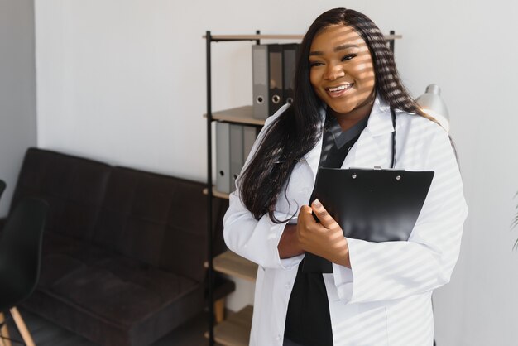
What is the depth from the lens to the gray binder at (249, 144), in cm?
252.3
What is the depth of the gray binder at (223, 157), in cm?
264.3
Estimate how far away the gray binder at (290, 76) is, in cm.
236.5
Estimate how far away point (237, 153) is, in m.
2.582
